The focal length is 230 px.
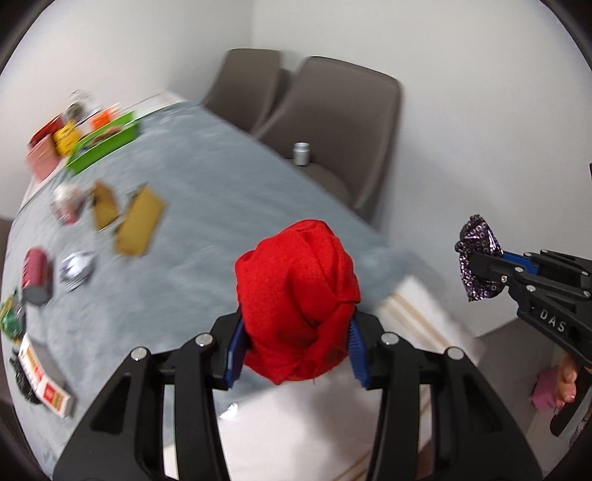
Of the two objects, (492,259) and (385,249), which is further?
(385,249)

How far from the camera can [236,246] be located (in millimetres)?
282

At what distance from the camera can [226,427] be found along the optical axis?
0.535 ft

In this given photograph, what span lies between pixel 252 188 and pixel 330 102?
1.858 ft

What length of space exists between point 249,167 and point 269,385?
1.095ft

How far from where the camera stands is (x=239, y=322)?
0.293 ft

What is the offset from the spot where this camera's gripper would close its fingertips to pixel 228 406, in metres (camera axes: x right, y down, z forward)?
(-0.068, 0.129, 0.042)

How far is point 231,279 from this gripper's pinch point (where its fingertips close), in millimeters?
147

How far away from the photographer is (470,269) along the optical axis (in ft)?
0.500

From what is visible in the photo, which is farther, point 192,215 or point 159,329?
point 192,215

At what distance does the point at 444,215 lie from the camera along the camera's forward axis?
704 mm

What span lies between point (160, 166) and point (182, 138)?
11.2 cm

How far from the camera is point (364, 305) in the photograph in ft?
0.802

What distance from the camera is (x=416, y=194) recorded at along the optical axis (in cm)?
76.3

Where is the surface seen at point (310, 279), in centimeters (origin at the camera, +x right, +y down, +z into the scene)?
(0.5, 1.6, 9.1)

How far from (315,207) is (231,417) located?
29.1cm

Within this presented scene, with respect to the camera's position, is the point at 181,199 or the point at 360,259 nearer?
the point at 360,259

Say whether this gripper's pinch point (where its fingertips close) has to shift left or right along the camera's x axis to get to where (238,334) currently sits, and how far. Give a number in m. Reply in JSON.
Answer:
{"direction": "left", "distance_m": 0.022}

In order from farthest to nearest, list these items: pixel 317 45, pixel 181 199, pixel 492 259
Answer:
pixel 317 45, pixel 181 199, pixel 492 259

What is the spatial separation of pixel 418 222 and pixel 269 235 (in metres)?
0.746

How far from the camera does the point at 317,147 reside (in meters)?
0.837

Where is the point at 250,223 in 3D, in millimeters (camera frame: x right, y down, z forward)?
(-64, -23, 304)

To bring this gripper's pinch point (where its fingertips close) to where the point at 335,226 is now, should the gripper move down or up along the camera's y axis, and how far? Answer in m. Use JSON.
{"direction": "up", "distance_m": 0.054}

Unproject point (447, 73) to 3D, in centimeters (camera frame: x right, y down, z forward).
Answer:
(43.3, -48.2, 41.0)

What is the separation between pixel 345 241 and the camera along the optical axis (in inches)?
11.69

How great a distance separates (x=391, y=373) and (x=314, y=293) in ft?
0.148

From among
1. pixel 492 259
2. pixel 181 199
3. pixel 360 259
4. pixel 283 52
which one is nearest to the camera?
pixel 492 259
